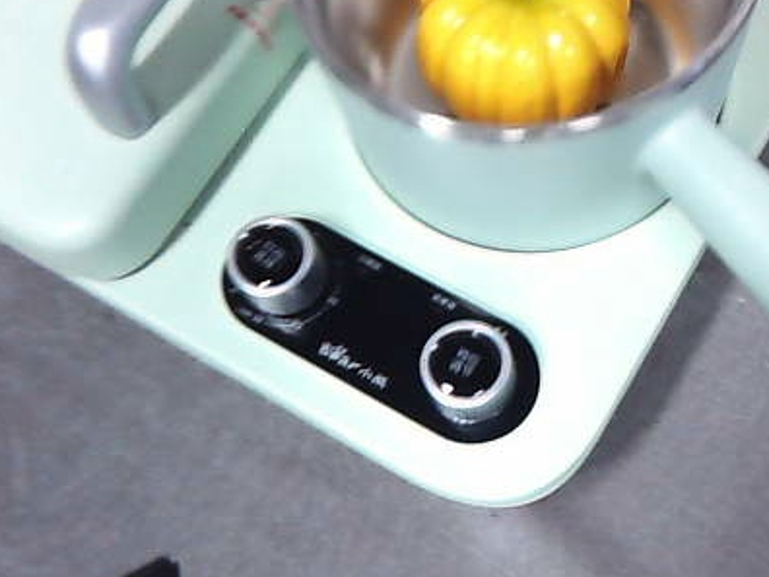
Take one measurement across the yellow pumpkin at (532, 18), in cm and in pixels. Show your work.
Physical size ≈ 7.4 cm
Edge pixels: (421, 14), (628, 23)
Size in the image = √((628 - 421)² + (23 - 14)²) = 207 px
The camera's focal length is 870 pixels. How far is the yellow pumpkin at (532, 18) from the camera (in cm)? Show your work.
Depth = focal length × physical size / size in the image = 870 × 7.4 / 207 = 31.1 cm
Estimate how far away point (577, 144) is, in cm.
26.5
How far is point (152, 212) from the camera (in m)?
0.334
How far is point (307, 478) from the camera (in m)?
0.375
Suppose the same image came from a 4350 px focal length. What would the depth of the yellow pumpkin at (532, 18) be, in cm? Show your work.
Depth = focal length × physical size / size in the image = 4350 × 7.4 / 207 = 155.5 cm
